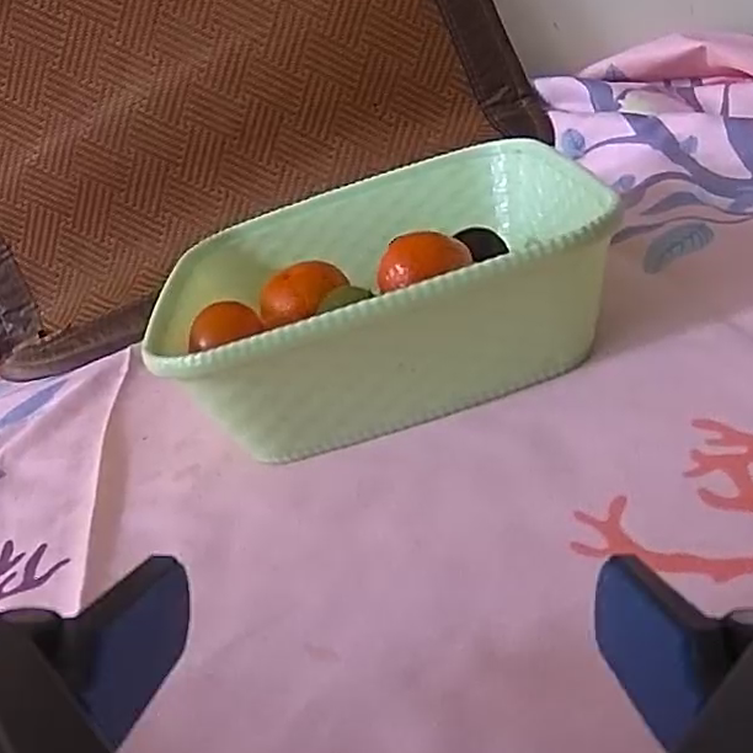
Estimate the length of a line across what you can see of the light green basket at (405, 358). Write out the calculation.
Physical span ≈ 15.2 cm
Edges: (165, 377), (613, 228)
Span in the image = sqrt((613 - 165)^2 + (377 - 228)^2) = 472 px
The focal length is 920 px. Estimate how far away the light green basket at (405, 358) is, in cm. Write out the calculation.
Depth = focal length * physical span / span in the image = 920 * 15.2 / 472 = 29.6 cm
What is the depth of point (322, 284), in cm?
39.0
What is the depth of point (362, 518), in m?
0.28
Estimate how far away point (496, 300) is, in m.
0.29
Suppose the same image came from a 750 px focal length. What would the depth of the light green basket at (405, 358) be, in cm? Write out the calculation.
Depth = focal length * physical span / span in the image = 750 * 15.2 / 472 = 24.2 cm
